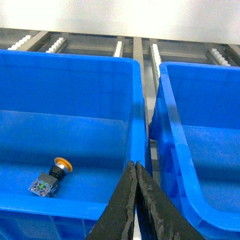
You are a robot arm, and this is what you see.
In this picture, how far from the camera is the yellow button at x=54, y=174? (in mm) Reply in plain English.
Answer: In camera coordinates, the yellow button at x=54, y=174 has a depth of 351 mm.
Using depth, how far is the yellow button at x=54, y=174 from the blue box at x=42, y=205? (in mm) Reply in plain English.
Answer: The distance separating the yellow button at x=54, y=174 and the blue box at x=42, y=205 is roughly 195 mm.
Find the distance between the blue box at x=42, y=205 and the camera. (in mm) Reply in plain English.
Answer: The camera sees the blue box at x=42, y=205 at a depth of 165 mm.
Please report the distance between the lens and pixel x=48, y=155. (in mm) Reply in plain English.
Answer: The picture puts pixel x=48, y=155 at a depth of 421 mm.
